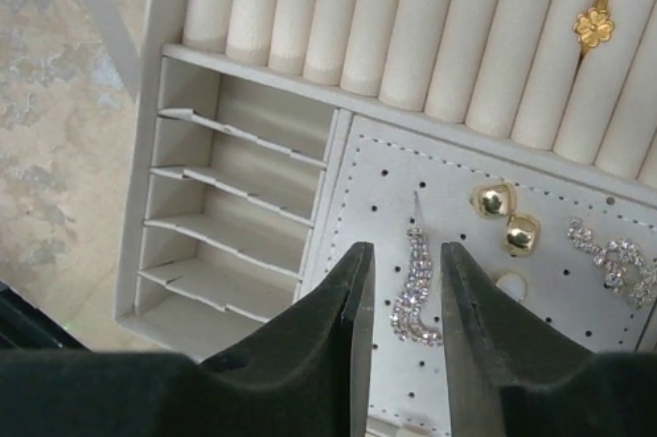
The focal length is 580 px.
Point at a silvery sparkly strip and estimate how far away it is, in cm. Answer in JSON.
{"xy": [618, 256], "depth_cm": 16.5}
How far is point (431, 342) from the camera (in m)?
0.183
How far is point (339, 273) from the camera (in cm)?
11.6
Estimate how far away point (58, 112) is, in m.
0.290
